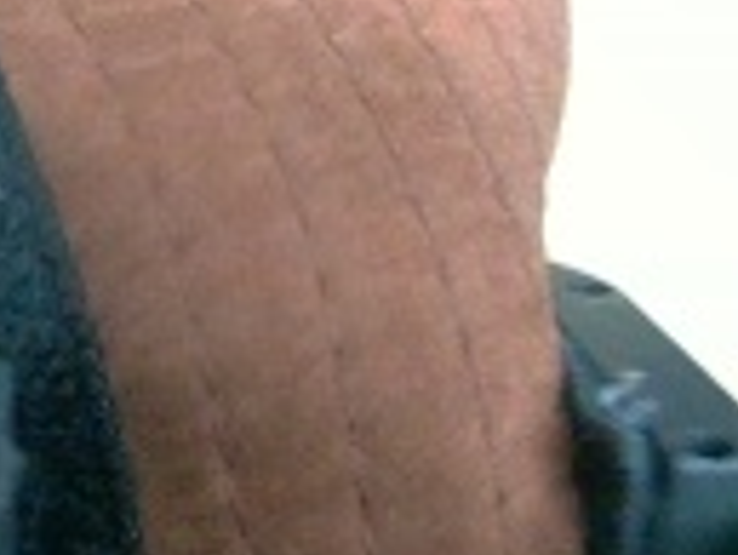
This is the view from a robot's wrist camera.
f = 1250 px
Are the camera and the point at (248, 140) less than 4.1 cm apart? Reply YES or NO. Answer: NO.
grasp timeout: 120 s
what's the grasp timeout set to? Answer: 120 s
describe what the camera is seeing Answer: A blurry close-up of a pinkish-brown surface marked with rows of thin dark lines, with a dark bluish speckled area on the left and a dark, hard-looking part at lower right.
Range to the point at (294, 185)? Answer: 8.6 cm.
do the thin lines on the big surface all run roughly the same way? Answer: Yes, roughly parallel
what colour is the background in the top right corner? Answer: White
